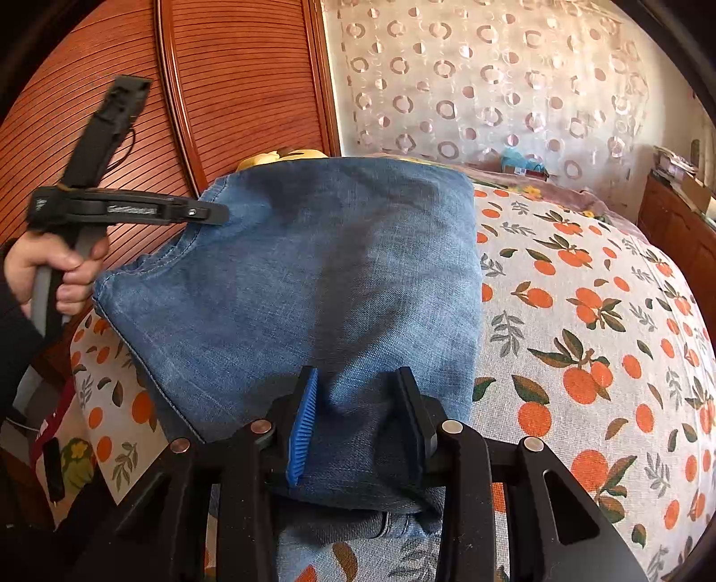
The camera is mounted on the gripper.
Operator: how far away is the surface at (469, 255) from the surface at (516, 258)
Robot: Close to 77 mm.
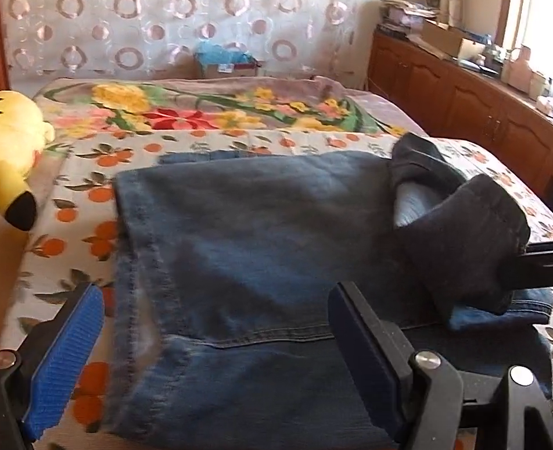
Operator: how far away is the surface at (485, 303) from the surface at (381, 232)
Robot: Close to 104 mm.
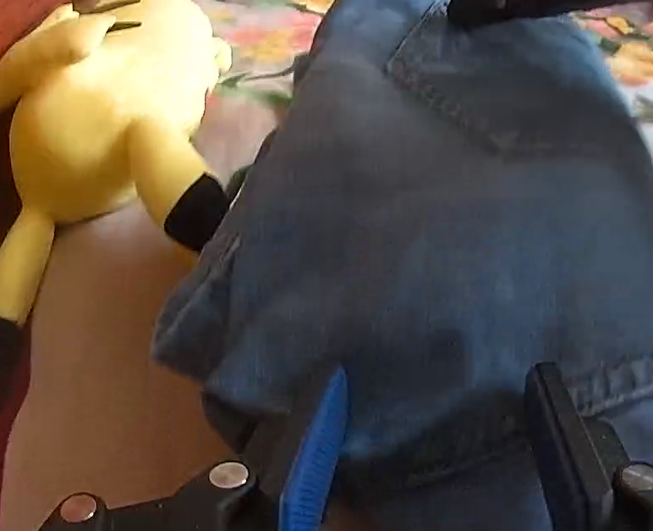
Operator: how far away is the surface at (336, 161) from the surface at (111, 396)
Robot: Close to 331 mm.
